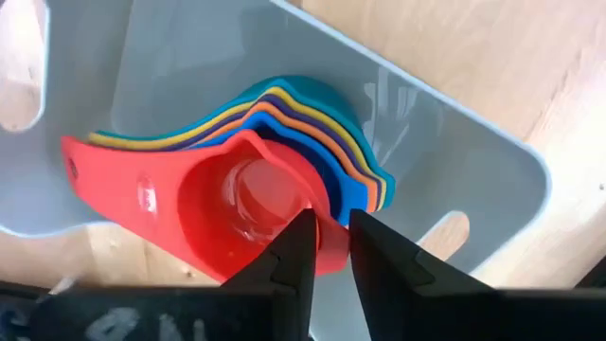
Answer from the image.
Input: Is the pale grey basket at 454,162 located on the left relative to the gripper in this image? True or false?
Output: False.
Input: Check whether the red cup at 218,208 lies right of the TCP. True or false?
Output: False.
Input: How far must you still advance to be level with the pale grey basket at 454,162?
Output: About 0.067 m, forward only.
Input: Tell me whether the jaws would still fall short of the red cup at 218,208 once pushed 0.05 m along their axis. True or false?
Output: False.
